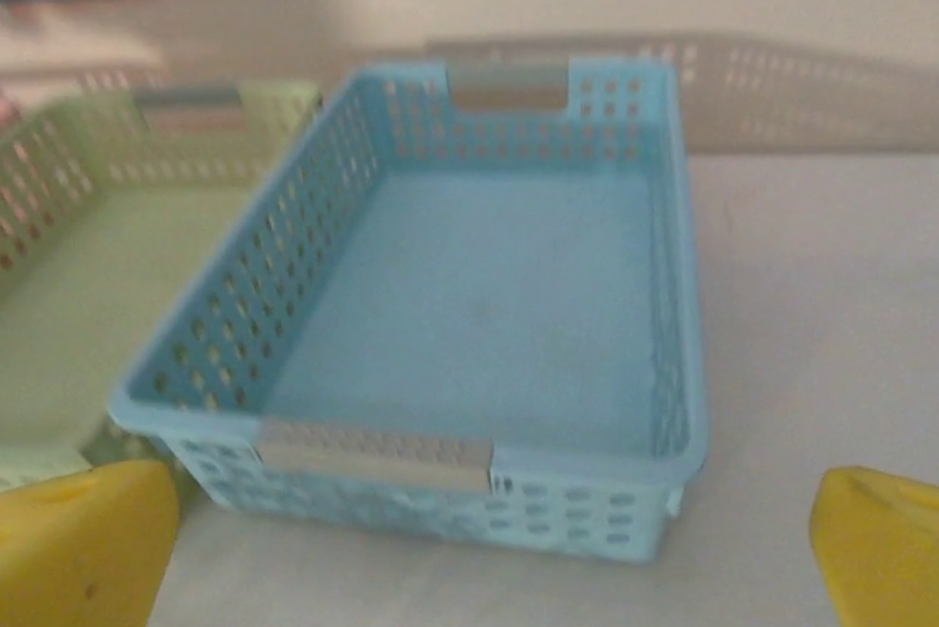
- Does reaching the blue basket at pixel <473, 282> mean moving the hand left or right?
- The blue basket at pixel <473, 282>? left.
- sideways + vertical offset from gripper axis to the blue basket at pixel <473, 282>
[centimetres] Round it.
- The sideways and vertical offset from the gripper's axis to the blue basket at pixel <473, 282> is 1 cm left and 11 cm down.
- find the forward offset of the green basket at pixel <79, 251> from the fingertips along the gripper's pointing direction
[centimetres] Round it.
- 33 cm ahead.
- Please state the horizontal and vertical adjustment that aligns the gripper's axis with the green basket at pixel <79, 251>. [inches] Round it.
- It's 11 in left and 5 in down in the gripper's frame.
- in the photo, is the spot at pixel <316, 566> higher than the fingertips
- No.
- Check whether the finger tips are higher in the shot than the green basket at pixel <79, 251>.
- No.
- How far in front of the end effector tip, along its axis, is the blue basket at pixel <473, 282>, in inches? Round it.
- About 10 in along the axis.
